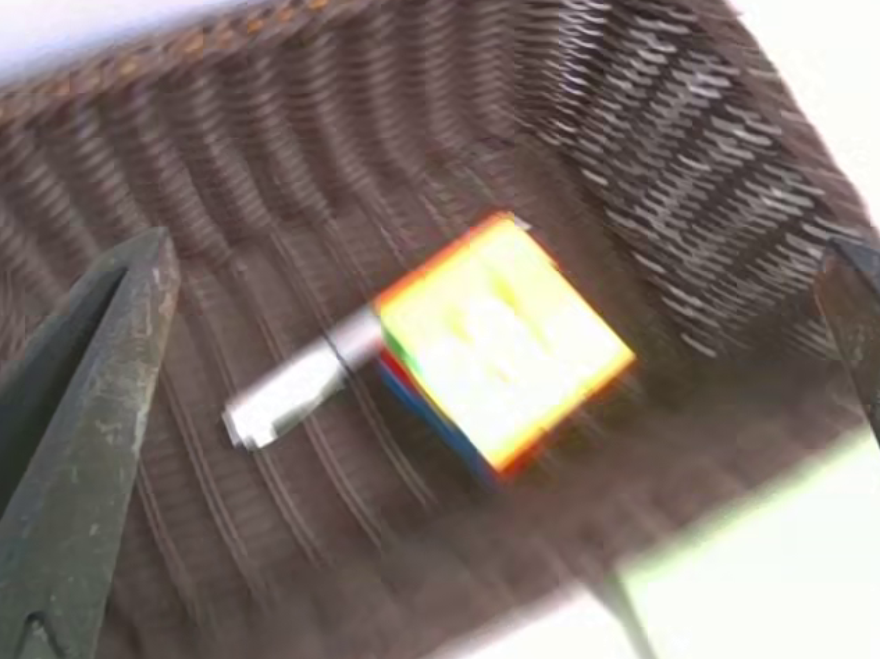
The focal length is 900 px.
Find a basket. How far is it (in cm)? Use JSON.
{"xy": [520, 71], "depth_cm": 35.5}
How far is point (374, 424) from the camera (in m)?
0.332
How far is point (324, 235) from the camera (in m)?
0.361
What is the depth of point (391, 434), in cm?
33.1
